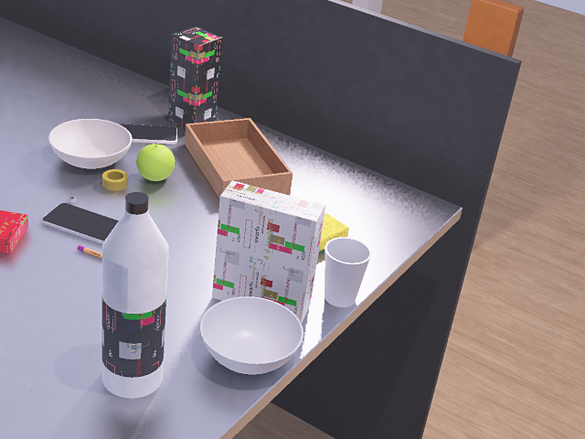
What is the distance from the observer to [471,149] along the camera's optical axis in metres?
1.921

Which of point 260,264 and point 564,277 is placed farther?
point 564,277

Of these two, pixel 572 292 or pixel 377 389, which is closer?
pixel 377 389

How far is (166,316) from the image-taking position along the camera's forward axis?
149.4 cm

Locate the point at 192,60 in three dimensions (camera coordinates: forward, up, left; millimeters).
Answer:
(1933, 329, 208)

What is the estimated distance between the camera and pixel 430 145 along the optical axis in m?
1.971

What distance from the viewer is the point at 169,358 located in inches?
55.66

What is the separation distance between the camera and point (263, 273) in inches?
58.63

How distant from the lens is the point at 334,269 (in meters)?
1.520

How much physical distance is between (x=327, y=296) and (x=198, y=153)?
1.602 feet

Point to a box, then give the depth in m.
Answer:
[194,77], 1.948 m

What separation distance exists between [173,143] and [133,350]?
76.2 centimetres

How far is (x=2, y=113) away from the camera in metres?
1.997

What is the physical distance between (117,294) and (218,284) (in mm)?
313

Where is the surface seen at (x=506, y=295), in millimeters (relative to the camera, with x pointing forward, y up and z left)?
(3152, -258, -726)

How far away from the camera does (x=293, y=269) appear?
1466mm

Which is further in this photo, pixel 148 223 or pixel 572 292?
pixel 572 292

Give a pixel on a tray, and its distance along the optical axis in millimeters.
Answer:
[237,155], 1952 millimeters

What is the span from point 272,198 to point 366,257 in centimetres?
20.7
